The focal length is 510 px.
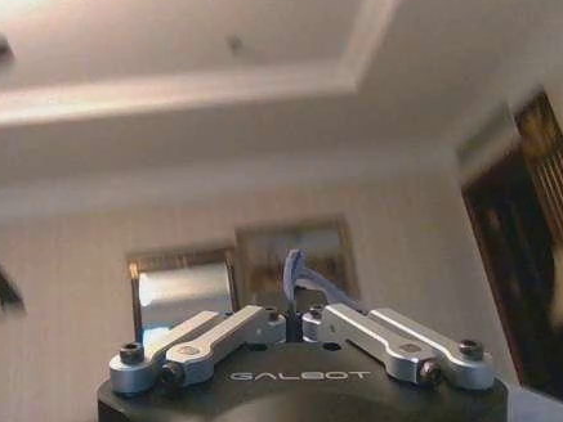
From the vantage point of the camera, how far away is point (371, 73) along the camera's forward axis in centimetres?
293.5

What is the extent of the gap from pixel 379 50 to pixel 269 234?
1.574 metres

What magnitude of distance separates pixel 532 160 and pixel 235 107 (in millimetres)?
1802

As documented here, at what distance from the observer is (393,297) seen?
3.689 m

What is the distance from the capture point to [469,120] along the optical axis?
368.4cm

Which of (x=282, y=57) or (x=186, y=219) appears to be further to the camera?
(x=186, y=219)

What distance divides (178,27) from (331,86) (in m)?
1.005

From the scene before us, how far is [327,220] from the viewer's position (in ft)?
12.529

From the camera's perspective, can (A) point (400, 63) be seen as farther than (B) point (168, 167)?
No

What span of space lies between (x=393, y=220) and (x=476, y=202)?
0.620 meters

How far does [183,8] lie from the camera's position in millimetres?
2285

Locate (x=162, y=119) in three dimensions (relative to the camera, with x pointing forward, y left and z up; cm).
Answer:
(300.0, 71.3, 55.3)

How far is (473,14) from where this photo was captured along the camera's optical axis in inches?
100.23

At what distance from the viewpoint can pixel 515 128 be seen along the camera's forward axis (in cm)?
321.5

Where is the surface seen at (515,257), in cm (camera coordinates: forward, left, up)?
(371.9, -166.9, -33.2)

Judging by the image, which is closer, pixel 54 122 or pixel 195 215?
pixel 54 122

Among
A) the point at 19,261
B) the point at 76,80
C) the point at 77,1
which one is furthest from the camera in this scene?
the point at 19,261

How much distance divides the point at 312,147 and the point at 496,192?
136.3 centimetres

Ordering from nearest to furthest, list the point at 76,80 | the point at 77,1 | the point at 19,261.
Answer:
1. the point at 77,1
2. the point at 76,80
3. the point at 19,261

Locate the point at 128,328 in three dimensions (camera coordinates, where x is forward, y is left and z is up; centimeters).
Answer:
(341.5, 103.3, -79.2)

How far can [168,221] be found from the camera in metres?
3.673

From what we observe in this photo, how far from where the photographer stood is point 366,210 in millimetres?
3887

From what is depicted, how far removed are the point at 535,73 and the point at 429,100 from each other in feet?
2.135
